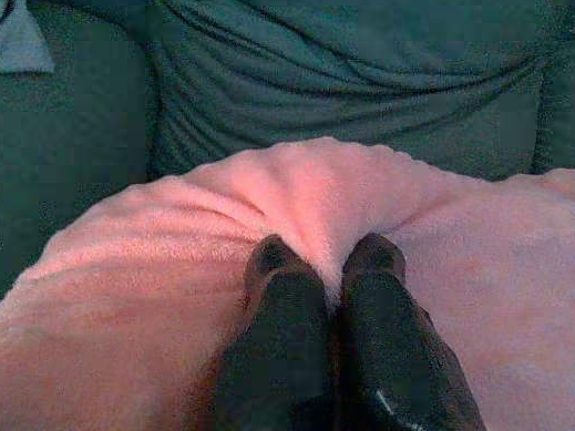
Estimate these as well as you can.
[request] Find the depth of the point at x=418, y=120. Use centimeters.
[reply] 50.2 cm
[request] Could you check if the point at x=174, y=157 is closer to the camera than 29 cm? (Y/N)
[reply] N
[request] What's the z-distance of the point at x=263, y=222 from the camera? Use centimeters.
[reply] 10.8 cm
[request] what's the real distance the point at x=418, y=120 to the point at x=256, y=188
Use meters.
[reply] 0.427 m
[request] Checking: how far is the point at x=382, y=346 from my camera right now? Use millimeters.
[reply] 60 mm
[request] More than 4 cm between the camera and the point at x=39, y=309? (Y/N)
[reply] Y
